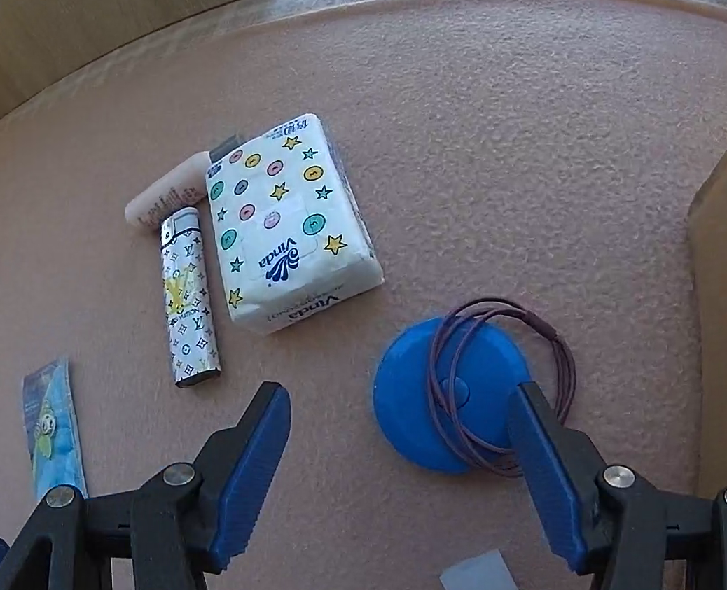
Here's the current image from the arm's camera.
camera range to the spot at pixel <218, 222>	16 cm
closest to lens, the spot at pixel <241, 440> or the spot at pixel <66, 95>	The spot at pixel <241, 440>
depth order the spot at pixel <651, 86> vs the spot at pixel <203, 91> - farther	The spot at pixel <203, 91>
